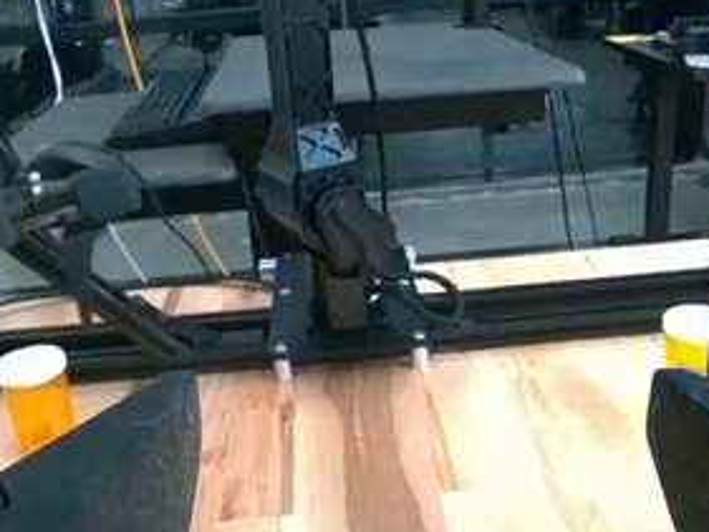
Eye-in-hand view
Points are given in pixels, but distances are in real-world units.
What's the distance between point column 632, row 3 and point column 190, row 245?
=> About 2.91m.
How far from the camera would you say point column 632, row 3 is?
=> About 3.32m from the camera.
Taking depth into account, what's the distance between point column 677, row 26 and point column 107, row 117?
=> The distance is about 1.98m.
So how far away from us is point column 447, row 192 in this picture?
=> It's roughly 3.44m from the lens.
